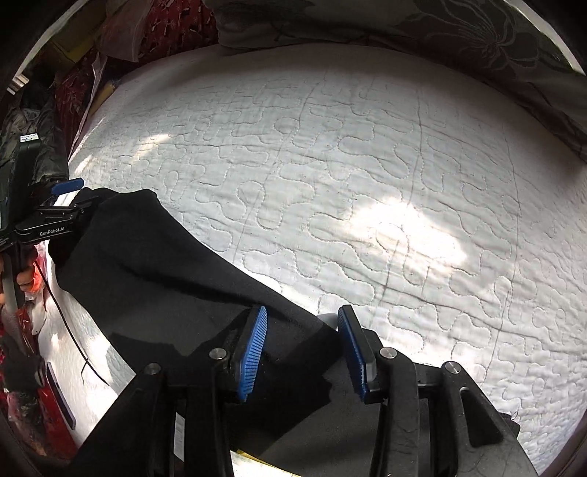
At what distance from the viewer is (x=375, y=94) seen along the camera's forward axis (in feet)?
0.581

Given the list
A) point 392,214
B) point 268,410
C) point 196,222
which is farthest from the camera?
point 196,222

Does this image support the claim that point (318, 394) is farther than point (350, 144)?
No

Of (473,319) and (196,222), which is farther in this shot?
(196,222)

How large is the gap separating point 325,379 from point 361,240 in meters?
0.097

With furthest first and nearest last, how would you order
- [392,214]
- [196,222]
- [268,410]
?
[196,222] → [392,214] → [268,410]

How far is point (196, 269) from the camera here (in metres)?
0.153

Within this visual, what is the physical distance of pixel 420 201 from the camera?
0.490 feet

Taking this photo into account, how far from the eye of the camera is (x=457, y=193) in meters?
0.145

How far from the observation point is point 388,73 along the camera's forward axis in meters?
0.183

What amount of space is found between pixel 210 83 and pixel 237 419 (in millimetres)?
378

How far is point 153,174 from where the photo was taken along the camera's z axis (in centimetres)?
20.7

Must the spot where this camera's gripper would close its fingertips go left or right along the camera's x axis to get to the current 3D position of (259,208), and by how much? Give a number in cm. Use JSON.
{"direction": "left", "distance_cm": 3.1}

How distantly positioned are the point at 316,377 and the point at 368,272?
0.078 meters

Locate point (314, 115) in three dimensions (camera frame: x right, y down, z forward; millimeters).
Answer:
(15, -125, 181)

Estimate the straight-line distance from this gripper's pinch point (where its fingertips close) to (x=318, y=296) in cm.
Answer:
2.6

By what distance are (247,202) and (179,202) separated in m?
0.074

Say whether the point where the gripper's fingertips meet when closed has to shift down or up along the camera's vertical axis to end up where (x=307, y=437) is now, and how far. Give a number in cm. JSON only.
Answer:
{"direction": "down", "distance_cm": 8.9}

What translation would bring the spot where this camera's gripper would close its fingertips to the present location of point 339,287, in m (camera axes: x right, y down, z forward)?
(0.026, -0.011, 0.021)

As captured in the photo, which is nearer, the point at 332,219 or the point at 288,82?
the point at 332,219

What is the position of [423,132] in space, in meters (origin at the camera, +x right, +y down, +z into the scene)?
(0.112, -0.106, 0.160)

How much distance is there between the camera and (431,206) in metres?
0.147

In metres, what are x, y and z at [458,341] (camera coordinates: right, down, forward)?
(0.119, 0.068, 0.127)

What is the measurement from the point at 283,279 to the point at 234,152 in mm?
125

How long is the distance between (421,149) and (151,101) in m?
0.411

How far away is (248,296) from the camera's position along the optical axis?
0.144m

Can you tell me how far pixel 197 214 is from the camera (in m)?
0.179
